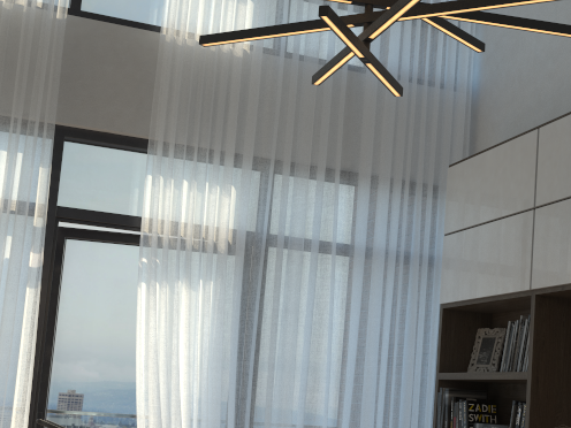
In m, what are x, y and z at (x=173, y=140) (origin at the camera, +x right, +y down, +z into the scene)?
(-0.60, -0.39, 5.61)

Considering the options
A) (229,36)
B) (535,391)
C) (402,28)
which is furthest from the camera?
(402,28)

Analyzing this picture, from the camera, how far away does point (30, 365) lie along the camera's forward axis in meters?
5.25

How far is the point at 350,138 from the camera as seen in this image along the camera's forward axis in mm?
6116

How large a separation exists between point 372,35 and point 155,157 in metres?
3.10

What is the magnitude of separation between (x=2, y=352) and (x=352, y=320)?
1.88 metres

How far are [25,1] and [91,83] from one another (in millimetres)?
527

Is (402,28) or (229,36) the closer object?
(229,36)

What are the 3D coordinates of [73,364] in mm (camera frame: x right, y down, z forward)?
(-1173, 837, 5768)

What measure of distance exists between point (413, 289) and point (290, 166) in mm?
1010

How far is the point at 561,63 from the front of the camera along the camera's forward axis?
5.35 m

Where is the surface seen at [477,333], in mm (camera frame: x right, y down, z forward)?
(1071, 666, 5618)

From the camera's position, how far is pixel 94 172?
5804 millimetres

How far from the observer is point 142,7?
6.03 metres

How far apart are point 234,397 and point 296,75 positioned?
1848mm

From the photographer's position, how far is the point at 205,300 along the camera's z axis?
5.51m

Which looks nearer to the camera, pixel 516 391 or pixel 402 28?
pixel 516 391

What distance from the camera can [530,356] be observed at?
4608mm

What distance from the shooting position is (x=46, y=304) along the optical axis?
5575mm

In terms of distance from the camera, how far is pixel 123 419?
5752 millimetres

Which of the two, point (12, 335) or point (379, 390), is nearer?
point (12, 335)

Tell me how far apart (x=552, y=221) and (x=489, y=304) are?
78 cm

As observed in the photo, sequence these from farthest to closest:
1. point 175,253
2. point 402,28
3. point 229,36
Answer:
point 402,28 → point 175,253 → point 229,36
